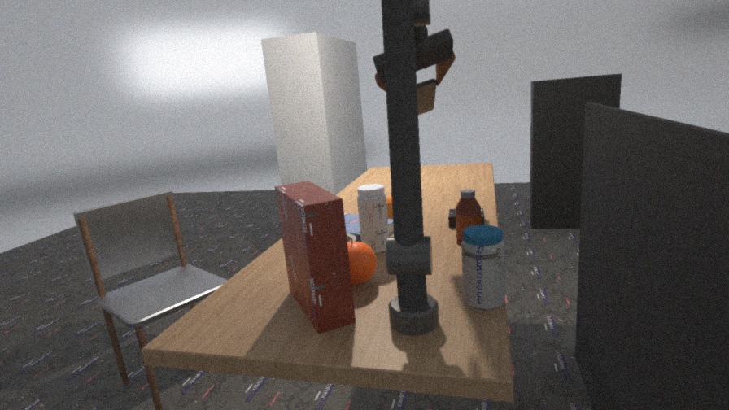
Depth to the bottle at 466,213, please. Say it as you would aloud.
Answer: eighty-nine centimetres
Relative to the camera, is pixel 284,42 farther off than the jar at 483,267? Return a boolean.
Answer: true
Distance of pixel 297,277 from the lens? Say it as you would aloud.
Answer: seventy centimetres
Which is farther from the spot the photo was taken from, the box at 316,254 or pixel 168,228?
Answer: pixel 168,228
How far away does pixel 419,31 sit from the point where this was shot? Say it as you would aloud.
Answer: sixty-three centimetres
